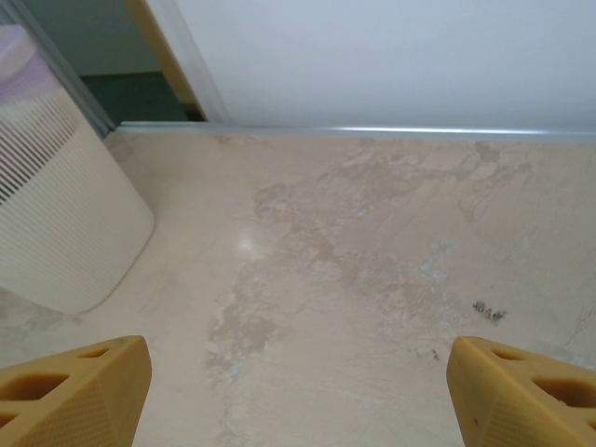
- lens-to-spot at pixel x=58, y=280 distance: 45.2 centimetres
- distance from the spot at pixel x=91, y=192 to the spot at pixel x=113, y=239: 7.6 centimetres
- depth reading for the spot at pixel x=324, y=35: 59.2 centimetres
- distance camera to the spot at pixel x=16, y=232: 38.3 centimetres
- camera range to the spot at pixel x=527, y=290: 38.4 centimetres
- the spot at pixel x=113, y=239 z-depth: 50.9 centimetres
- the spot at pixel x=91, y=192 observed depth: 46.7 centimetres
- the spot at pixel x=282, y=160 camera range: 61.8 centimetres
